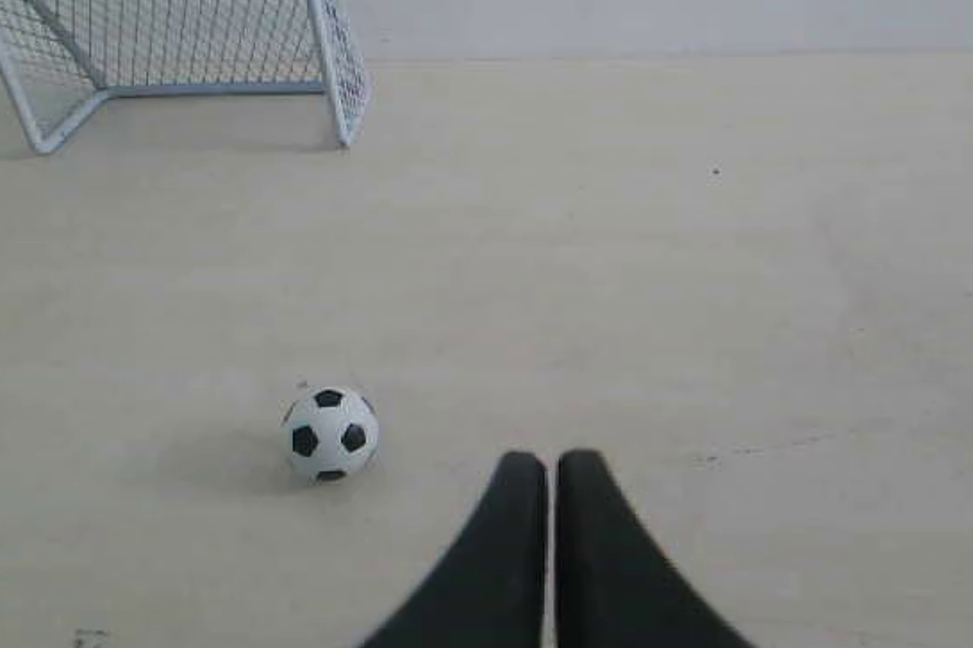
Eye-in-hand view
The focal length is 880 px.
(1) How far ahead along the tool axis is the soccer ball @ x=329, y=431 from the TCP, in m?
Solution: That'd be 0.185 m.
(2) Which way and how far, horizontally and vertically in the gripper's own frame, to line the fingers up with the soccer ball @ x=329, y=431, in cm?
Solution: You'd move 8.3 cm to the left and 9.5 cm down.
